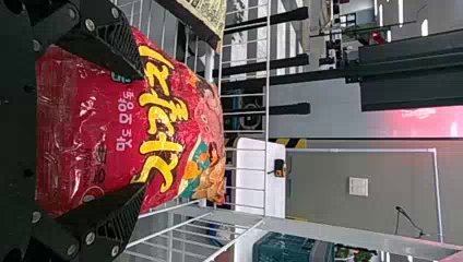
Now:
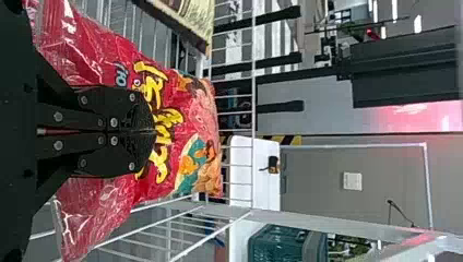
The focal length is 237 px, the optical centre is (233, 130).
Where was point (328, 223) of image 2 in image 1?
[349, 235]
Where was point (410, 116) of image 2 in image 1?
[418, 120]
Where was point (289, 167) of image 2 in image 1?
[294, 170]
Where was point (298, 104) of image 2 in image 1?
[305, 106]
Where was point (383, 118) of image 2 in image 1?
[391, 122]
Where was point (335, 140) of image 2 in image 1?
[341, 144]
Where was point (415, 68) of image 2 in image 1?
[427, 71]
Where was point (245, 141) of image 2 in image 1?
[252, 143]
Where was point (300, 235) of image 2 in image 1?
[307, 241]
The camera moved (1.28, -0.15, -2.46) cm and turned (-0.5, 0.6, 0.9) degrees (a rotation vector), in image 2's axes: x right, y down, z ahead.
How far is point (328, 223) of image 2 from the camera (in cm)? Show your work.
Same point in image 1: (349, 235)
Lens distortion: small
Corrected for the turn = (349, 235) rotated by (0.5, -0.6, -0.9) degrees = (347, 230)
Shift in x = 347 - 328 = 19 px
Pixels from centre = 347 - 233 = 114 px
Depth = (focal length · move right - pixels from centre · move ahead) / shift = (237 · 1.28 - 114 · (-2.46)) / 19 = (303.36 - (-280.44)) / 19 = 583.8 / 19 = 30.7 cm
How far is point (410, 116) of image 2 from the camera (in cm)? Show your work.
Same point in image 1: (418, 120)
Lens distortion: small
Corrected for the turn = (418, 120) rotated by (0.5, -0.6, -0.9) degrees = (414, 115)
Shift in x = 414 - 410 = 4 px, too small to triangulate
Estimated depth ≈ 159.4 cm
